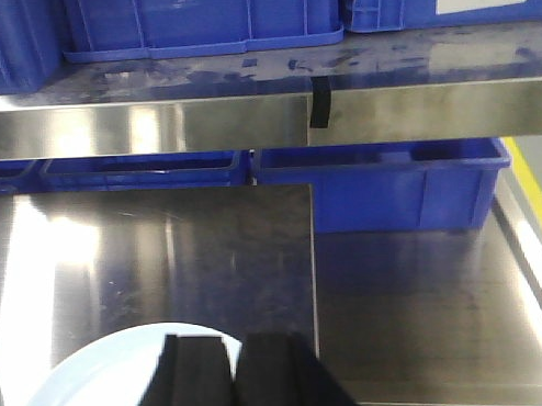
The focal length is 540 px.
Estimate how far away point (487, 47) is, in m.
0.575
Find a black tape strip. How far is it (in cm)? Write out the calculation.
Pixel: (319, 101)
Opposite edges: (320, 128), (321, 76)
Size in the image = √((321 − 320)² + (128 − 76)²) = 52 px
Physical size ≈ 5.1 cm
Distance = focal length × physical size / size in the image = 540 × 5.1 / 52 = 53.0 cm
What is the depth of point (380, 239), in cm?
110.0
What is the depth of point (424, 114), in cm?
50.6
